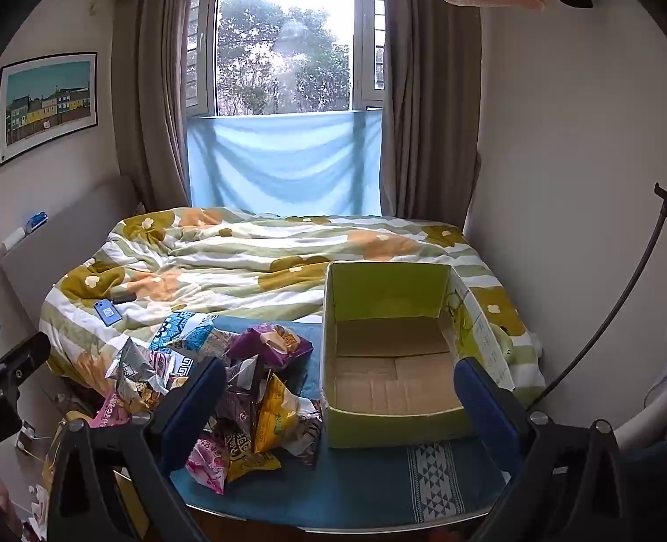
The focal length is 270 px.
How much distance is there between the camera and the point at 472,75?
1016 mm

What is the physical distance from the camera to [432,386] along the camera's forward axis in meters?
0.401

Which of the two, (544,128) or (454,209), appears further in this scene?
(454,209)

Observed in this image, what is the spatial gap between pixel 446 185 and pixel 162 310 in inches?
59.81

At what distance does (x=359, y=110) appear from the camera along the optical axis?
135.5 cm

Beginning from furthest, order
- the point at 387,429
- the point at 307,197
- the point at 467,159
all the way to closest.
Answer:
the point at 307,197 > the point at 467,159 > the point at 387,429

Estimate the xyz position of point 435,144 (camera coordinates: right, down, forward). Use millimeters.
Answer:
(558, -700, 1304)

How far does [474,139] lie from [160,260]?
1701 mm

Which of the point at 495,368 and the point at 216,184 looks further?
the point at 216,184

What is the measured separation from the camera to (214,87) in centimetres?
123.0

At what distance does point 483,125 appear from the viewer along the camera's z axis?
1128mm

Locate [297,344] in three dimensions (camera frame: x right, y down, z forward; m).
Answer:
(-0.062, 0.124, 0.448)

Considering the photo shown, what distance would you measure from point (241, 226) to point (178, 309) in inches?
21.89

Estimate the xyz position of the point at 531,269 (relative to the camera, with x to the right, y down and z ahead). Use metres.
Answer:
(0.773, -0.016, 0.852)

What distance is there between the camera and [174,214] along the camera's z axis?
4.032 ft

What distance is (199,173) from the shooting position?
1505 mm

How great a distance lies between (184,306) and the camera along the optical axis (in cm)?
84.2

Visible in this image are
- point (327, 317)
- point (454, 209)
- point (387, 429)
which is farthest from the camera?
point (454, 209)

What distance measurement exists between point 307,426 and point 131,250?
1.169 meters

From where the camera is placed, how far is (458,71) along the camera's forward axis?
1030 millimetres

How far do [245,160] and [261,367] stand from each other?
147.5 centimetres

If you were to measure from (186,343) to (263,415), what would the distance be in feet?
0.659
